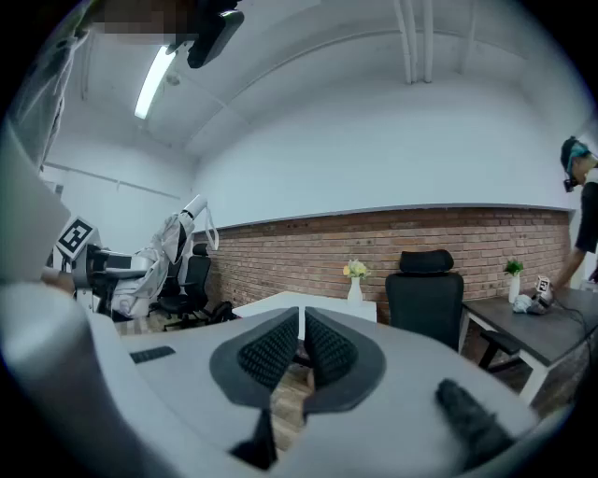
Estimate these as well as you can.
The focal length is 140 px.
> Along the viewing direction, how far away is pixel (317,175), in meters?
1.145
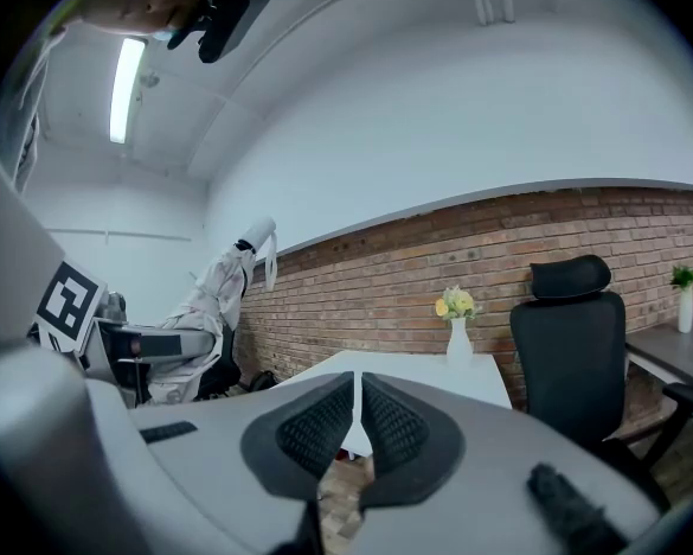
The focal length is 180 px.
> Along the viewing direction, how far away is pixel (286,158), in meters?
1.249
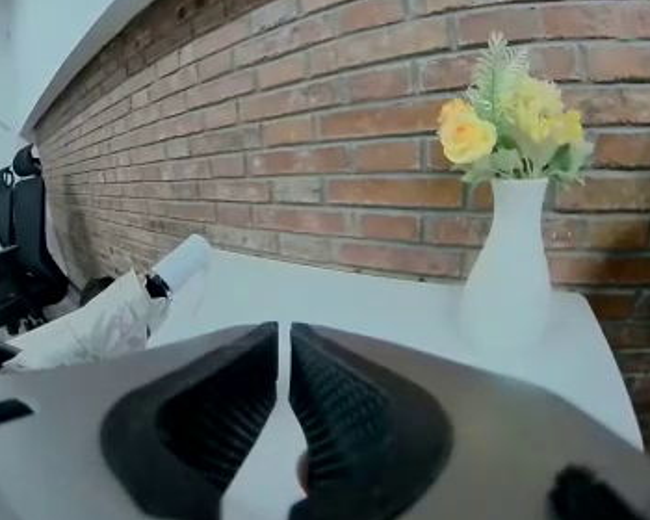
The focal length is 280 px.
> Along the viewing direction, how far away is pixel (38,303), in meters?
1.152
